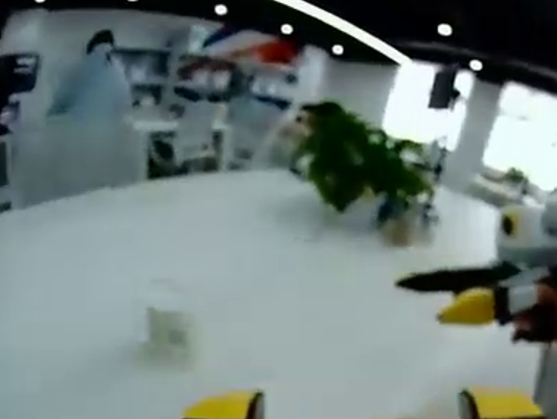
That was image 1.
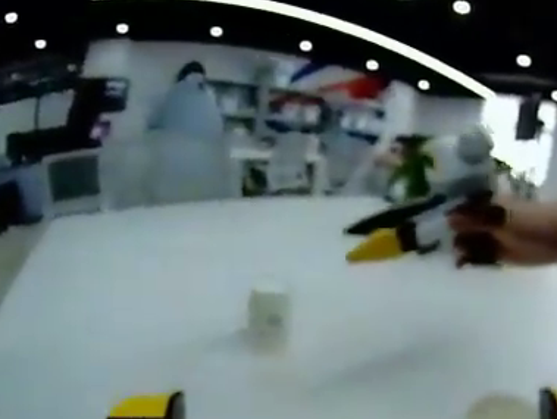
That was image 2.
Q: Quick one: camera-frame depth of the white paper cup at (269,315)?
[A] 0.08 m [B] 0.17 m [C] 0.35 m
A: C
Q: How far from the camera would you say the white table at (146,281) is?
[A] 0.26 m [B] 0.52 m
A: B
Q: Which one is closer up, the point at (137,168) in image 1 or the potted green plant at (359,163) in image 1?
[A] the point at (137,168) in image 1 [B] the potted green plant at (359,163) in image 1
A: B
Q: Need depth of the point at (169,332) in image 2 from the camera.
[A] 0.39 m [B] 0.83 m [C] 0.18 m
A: A
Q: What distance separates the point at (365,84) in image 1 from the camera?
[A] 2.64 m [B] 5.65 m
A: B
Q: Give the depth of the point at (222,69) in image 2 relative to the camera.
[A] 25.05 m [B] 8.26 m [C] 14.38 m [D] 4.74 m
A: D
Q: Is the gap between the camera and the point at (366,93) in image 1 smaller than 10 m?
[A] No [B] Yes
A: B
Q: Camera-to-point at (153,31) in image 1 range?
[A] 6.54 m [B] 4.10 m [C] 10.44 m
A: B
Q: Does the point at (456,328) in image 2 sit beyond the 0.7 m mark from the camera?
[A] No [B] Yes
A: A
